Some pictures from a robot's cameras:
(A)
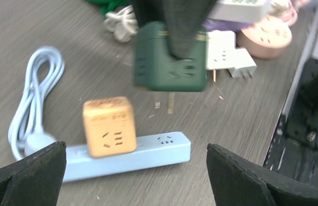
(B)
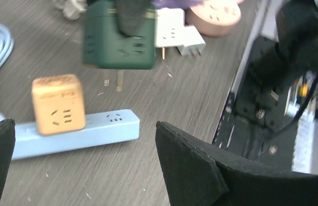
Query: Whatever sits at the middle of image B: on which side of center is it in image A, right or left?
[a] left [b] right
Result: b
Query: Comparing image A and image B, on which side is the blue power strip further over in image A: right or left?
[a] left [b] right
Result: b
